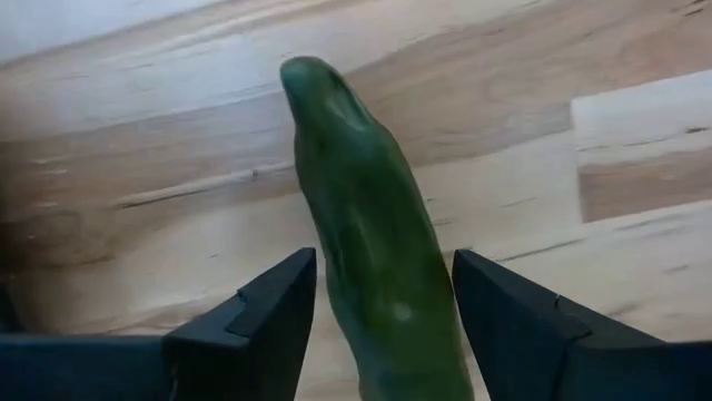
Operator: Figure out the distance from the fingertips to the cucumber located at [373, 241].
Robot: 0.4 in
